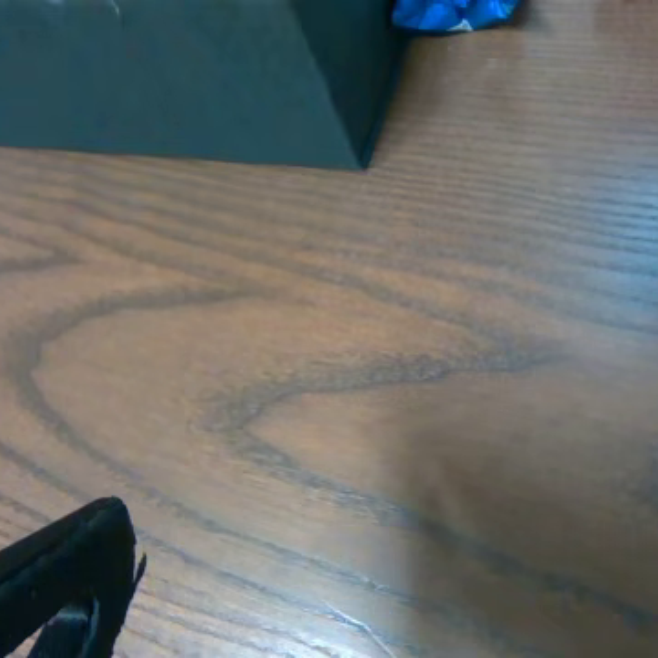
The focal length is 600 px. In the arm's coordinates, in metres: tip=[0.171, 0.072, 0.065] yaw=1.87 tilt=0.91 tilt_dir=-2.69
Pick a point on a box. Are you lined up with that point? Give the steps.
Box: at (249, 81)
Going straight down, the gripper lands at: (468, 577)
Gap right in the picture: about -0.062 m
Gap up in the picture: about 0.149 m
Picture right, in the arm's axes = (cos(yaw), sin(yaw)) = (cos(1.87), sin(1.87)) = (-0.295, 0.956)
Picture up, in the arm's axes = (-sin(yaw), cos(yaw)) = (-0.956, -0.295)
Move = gap right * picture right + gap up * picture up = -0.062 * (-0.295, 0.956) + 0.149 * (-0.956, -0.295) = (-0.124, -0.103) m
Goal = tip + move = (0.171, 0.072) + (-0.124, -0.103) = (0.047, -0.031) m
Distance to move = sqrt((-0.124)^2 + (-0.103)^2) = 0.161 m
Lined up (within 0.02 m)? 0.161 >= 0.02, so no
